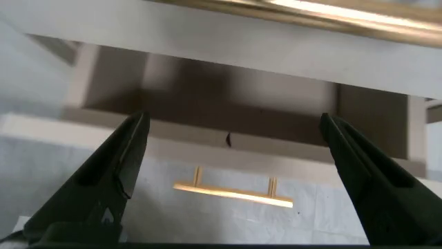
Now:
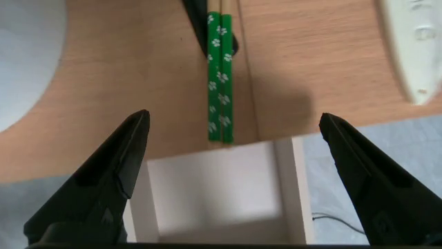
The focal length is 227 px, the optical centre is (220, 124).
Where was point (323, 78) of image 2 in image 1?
out of view
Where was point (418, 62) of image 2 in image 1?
out of view
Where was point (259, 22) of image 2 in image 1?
out of view
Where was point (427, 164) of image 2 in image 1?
out of view
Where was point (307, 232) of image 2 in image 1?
out of view
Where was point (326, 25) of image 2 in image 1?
out of view
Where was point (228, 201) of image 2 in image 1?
out of view
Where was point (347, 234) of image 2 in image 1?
out of view
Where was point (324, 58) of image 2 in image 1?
out of view
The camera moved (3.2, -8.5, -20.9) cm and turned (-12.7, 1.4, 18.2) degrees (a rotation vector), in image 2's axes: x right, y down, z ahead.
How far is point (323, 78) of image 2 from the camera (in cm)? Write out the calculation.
Match in image 1: out of view, so can't triangulate
Depth ≈ 15.8 cm
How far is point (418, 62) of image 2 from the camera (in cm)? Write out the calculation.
Match in image 1: out of view, so can't triangulate
Depth ≈ 15.9 cm
